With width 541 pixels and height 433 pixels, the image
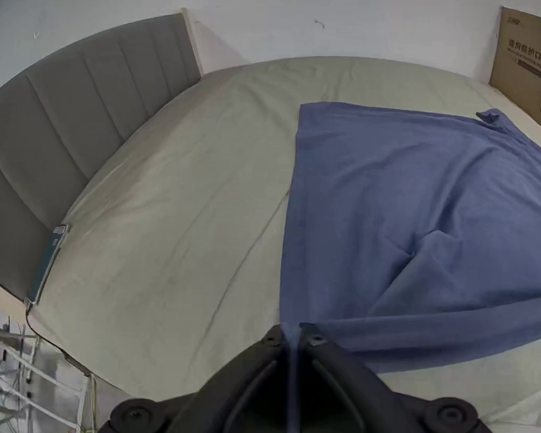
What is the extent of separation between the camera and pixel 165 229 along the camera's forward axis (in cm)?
25.9

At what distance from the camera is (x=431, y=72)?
627 millimetres

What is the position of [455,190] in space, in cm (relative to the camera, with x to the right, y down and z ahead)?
(22.4, -3.7, 20.8)

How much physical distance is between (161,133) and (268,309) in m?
0.499

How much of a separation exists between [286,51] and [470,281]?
1.102m

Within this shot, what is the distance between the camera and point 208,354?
0.153 m

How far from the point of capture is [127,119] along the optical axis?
54.9 cm

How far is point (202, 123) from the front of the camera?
0.456m

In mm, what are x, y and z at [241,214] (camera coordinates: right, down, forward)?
(-33, -2, 250)

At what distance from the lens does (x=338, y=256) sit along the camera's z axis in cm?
18.8

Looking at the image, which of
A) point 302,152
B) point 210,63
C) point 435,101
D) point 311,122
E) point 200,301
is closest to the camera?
point 200,301

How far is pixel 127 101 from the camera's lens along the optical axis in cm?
53.2

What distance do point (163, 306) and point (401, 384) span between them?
0.712 ft

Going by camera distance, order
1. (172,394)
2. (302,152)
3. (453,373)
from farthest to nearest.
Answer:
1. (302,152)
2. (172,394)
3. (453,373)

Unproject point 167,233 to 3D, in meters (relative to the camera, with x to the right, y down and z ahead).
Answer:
(-0.125, 0.019, 0.252)

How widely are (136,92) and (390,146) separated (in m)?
0.724

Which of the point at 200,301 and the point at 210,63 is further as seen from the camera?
the point at 210,63

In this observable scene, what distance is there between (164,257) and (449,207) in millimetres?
326

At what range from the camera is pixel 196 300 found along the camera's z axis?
0.188m

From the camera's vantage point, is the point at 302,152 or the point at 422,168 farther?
the point at 302,152

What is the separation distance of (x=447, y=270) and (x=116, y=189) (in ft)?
1.659

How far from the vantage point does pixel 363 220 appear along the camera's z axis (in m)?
0.209

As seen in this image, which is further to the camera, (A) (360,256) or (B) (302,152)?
(B) (302,152)
